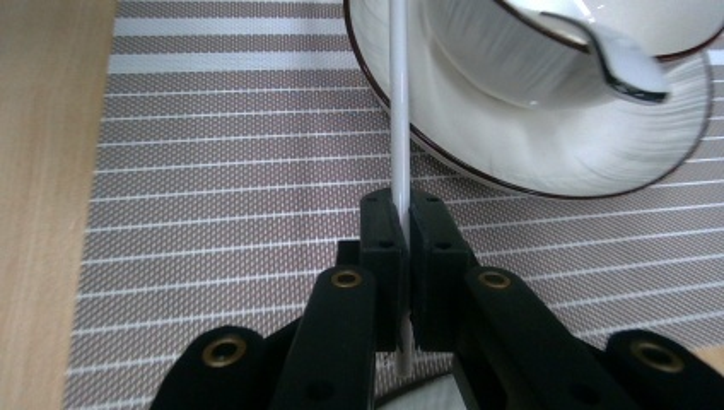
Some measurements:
The distance between the lens and the white bowl at x=547, y=103 is 5.6 inches.
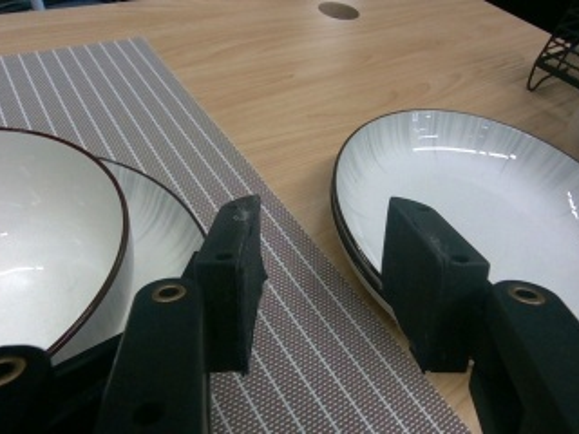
The distance between the lens and the small plate at x=161, y=225 is 7.8 inches.
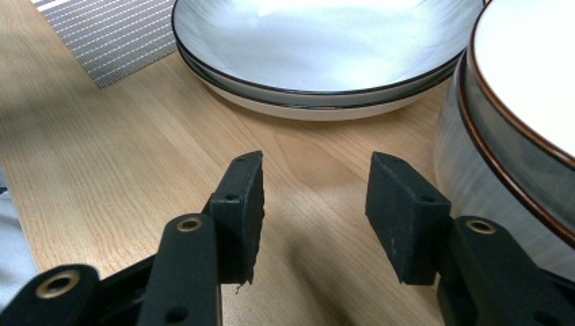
The distance between the lens and the striped placemat at x=115, y=41 is 9.1 inches.
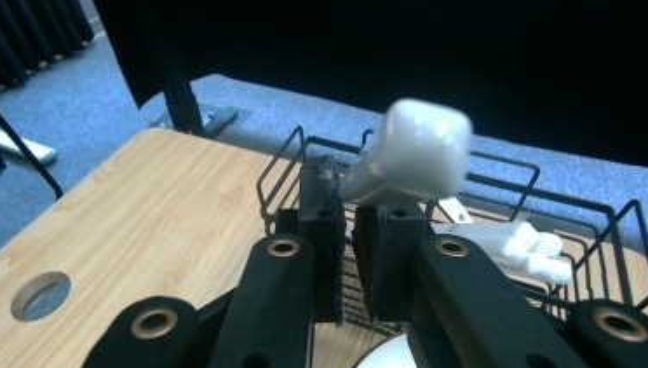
The distance between the lens and the light wooden table at x=157, y=203 is 16.3 inches.
